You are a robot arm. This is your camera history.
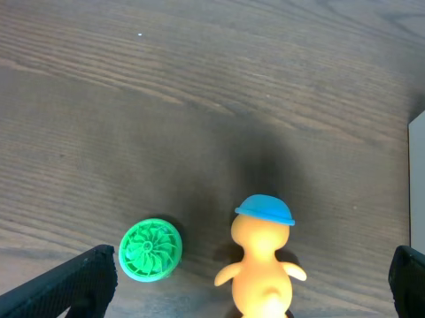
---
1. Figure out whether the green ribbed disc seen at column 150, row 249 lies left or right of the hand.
left
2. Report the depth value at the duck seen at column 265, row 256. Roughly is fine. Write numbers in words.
twenty-four centimetres
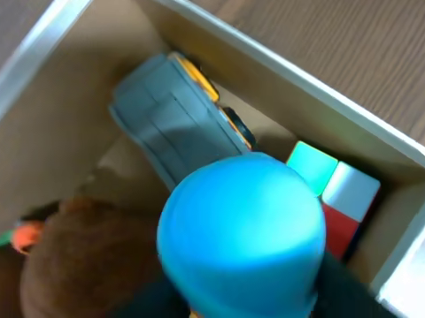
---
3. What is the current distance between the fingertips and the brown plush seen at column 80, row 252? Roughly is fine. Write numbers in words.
ten centimetres
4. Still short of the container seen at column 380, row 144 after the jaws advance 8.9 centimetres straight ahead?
no
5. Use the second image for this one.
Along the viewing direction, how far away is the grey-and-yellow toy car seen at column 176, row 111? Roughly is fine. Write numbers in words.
fifteen centimetres
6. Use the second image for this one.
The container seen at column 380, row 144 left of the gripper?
no
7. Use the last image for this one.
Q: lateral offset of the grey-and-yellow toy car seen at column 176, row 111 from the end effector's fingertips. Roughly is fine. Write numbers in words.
left by four centimetres
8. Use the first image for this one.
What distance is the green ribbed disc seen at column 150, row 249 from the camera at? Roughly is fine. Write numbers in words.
twenty-four centimetres
